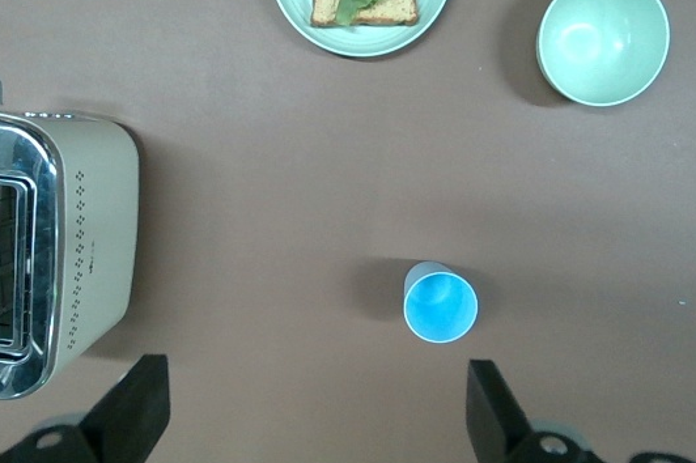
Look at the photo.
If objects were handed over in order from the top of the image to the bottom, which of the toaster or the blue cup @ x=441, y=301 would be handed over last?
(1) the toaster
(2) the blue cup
(2) the blue cup

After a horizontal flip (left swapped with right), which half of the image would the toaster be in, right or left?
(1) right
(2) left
(1) right

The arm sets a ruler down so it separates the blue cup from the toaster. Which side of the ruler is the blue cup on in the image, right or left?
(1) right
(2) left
(1) right

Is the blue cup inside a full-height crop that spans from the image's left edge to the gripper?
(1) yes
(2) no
(2) no

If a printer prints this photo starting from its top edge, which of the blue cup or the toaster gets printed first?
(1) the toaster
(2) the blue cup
(1) the toaster

